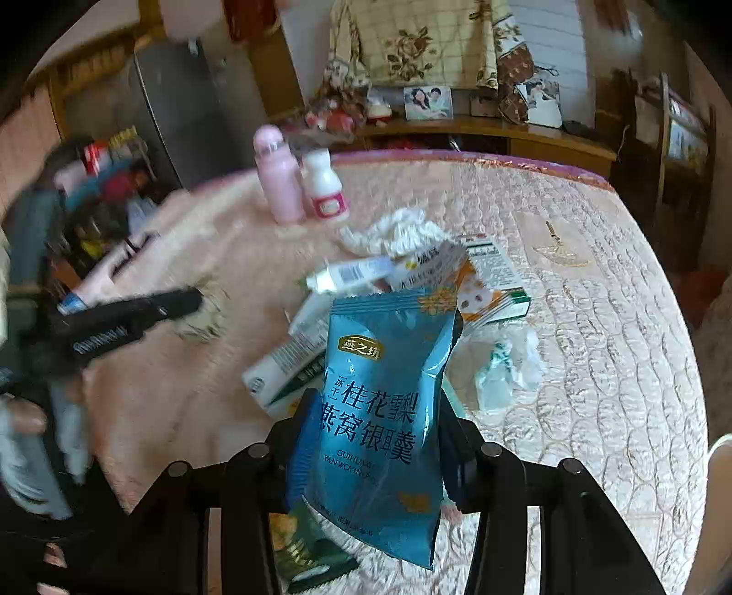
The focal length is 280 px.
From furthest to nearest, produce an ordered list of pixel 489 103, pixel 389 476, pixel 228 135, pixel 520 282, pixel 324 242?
pixel 228 135
pixel 489 103
pixel 324 242
pixel 520 282
pixel 389 476

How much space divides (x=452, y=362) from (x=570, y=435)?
0.110 m

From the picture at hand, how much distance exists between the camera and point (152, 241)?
502mm

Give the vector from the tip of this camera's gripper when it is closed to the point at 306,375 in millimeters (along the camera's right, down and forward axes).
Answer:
(-39, -6, 41)

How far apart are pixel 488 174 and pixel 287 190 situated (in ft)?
1.213

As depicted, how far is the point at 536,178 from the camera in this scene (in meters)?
0.421

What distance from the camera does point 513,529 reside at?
4.4 cm

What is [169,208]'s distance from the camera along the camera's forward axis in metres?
0.758

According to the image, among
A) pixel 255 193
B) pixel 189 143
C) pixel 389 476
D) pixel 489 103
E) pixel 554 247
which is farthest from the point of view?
pixel 189 143

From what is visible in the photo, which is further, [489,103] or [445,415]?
[489,103]

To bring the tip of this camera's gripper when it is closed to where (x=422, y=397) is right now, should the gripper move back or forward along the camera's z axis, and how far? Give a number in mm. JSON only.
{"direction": "back", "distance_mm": 33}

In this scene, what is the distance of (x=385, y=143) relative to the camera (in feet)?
4.136

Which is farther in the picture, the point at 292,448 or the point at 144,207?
the point at 144,207

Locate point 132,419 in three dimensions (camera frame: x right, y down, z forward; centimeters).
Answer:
(-27.2, 10.9, 22.8)

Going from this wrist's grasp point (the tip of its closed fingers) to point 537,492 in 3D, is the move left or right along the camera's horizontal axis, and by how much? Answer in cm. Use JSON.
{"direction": "right", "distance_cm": 4.6}

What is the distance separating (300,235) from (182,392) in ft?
0.893

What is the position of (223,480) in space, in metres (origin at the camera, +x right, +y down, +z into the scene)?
(-0.041, 0.044, 0.063)

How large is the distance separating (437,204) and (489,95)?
128.3 cm

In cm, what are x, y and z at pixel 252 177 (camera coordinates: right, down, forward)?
(-33.6, -42.8, 69.3)

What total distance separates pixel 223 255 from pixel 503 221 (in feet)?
1.408

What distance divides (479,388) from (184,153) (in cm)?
188.2

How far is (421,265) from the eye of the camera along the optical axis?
0.269 metres

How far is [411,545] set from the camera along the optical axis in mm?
77

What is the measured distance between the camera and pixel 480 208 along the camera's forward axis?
0.363 meters

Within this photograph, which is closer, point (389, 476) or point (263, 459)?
point (263, 459)

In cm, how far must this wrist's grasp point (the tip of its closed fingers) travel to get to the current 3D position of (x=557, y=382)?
15.5

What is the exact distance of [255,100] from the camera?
1.418 meters
